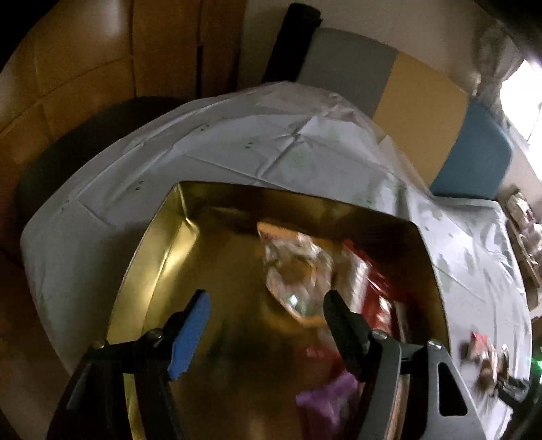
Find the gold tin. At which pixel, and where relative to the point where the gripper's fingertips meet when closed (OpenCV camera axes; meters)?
[159, 244], offset (-0.095, -0.028, 0.040)

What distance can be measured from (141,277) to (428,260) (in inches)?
10.73

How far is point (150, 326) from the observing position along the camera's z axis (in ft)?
0.488

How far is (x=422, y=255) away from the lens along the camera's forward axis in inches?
7.05

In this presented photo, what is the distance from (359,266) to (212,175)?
0.710 feet

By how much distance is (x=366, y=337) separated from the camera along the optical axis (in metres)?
0.069

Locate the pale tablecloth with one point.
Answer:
(236, 152)

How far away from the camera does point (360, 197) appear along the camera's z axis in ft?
0.936

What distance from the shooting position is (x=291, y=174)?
0.291 meters

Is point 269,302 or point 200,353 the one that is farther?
point 269,302

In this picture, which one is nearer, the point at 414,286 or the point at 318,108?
the point at 414,286

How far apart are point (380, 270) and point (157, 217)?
223 mm

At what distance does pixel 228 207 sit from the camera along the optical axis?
218 millimetres

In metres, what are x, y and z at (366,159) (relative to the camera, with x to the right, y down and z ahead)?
(0.208, -0.158, 0.373)

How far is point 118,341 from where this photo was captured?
4.20 inches

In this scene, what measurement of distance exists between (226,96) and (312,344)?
61.6 centimetres

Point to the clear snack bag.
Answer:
(296, 267)

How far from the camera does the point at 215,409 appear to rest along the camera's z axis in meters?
0.118

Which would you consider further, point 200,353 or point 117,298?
point 200,353

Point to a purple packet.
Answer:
(328, 399)

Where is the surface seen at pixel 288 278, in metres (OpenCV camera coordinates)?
(0.018, 0.032, 0.159)
